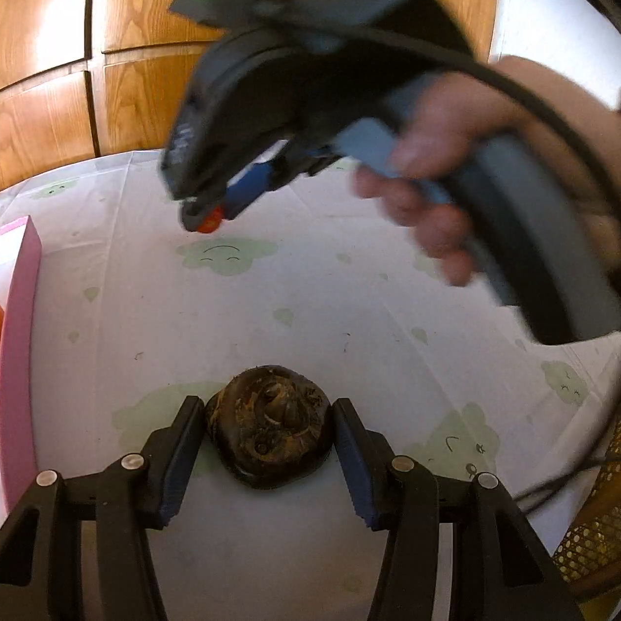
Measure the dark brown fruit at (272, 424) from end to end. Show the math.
Physical span: about 4.4 cm
Edge pixels: (218, 452), (326, 397)
Span in the image = sqrt((326 - 218)^2 + (452 - 397)^2) = 121 px
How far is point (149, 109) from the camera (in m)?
0.330
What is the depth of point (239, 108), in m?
0.065
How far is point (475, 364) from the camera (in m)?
0.154
